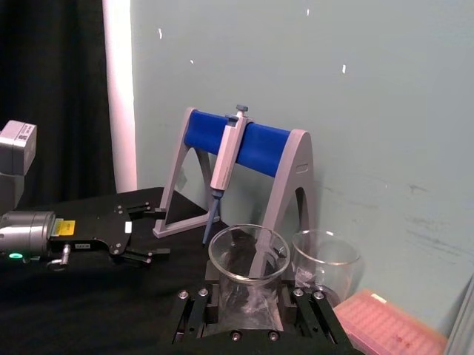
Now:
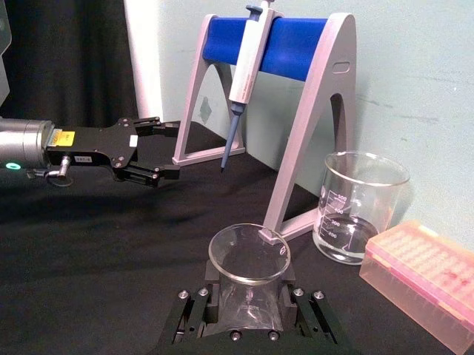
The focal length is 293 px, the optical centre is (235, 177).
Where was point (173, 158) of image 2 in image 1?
[154, 230]
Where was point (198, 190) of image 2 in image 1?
[180, 262]
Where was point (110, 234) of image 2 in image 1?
[100, 314]
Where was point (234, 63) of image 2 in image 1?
[214, 153]
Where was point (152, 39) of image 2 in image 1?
[131, 111]
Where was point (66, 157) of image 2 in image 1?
[67, 246]
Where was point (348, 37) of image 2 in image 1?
[306, 147]
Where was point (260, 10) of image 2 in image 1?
[236, 119]
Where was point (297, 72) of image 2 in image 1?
[267, 167]
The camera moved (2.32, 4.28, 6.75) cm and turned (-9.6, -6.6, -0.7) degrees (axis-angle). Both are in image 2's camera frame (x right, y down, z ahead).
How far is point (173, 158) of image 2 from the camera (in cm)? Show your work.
Same point in image 1: (154, 230)
Lens distortion: small
With the camera's turn undone = (154, 230) rotated by (9.6, 6.6, 0.7) degrees = (190, 179)
Disparity in y = 179 - 158 = 21 px
Pixels from centre = 179 - 177 = 2 px
Depth = (focal length · move down - pixels from centre · move ahead) / disparity = (293 · 4.28 - 2 · 6.75) / 21 = (1254.04 - 13.5) / 21 = 1240.54 / 21 = 59.1 cm
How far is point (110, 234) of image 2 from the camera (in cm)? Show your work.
Same point in image 1: (100, 314)
Lens distortion: small
With the camera's turn undone = (100, 314) rotated by (9.6, 6.6, 0.7) degrees = (144, 252)
Disparity in x = 144 - 110 = 34 px
Pixels from centre = 144 - 235 = -91 px
Depth = (focal length · move right - pixels from centre · move ahead) / disparity = (293 · 2.32 - (-91) · 6.75) / 34 = (679.76 - (-614.25)) / 34 = 1294.01 / 34 = 38.1 cm
